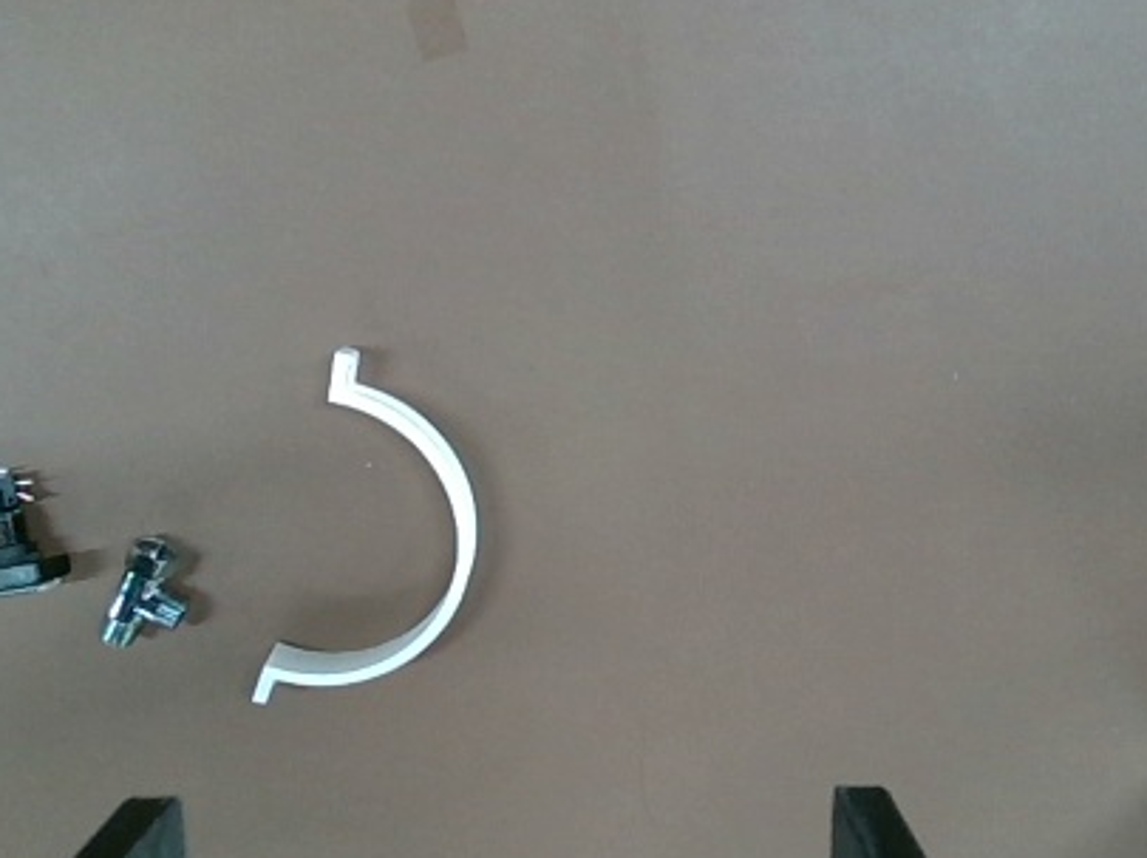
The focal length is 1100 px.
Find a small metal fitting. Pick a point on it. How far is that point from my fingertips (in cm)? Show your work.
Where the fingertips would meet: pixel (514, 818), depth: about 16.4 cm
Small metal fitting: pixel (143, 601), depth: about 57.0 cm
Ahead = object depth - fingertip depth = 57.0 - 16.4 = 40.6 cm
Right of the fingertips: about -21.9 cm
Down from the fingertips: about 4.1 cm
Distance = sqrt(ahead^2 + right^2 + down^2) = sqrt(40.6^2 + (-21.9)^2 + 4.1^2) = 46.3 cm
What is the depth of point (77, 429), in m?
0.57
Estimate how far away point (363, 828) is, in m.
0.61
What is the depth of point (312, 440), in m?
0.57
